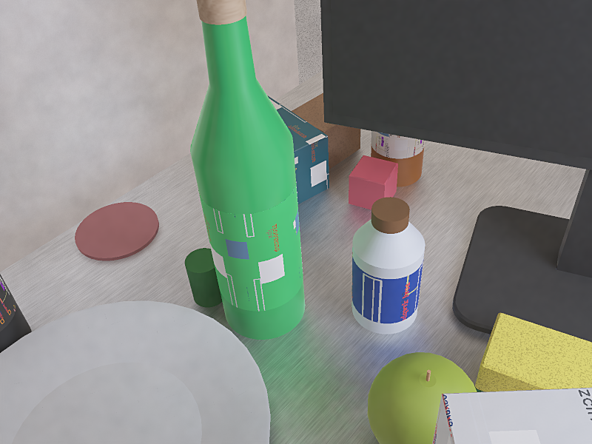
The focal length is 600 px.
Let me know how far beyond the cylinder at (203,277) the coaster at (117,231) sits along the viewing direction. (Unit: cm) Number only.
11.0
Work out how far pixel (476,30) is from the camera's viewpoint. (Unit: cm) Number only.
44.2
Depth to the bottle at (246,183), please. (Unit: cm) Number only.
42.1
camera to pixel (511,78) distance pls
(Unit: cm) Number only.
45.5
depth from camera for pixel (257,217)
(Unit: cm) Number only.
44.3
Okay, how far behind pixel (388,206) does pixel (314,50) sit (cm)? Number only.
180.2
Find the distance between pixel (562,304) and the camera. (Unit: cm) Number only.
53.7
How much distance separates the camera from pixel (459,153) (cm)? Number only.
72.9
